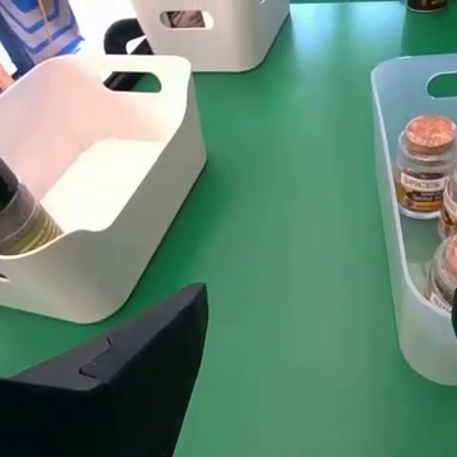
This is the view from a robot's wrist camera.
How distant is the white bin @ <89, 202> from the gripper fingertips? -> ~11.2 in
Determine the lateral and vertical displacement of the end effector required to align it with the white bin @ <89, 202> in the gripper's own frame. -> 6.7 in to the left / 1.4 in down
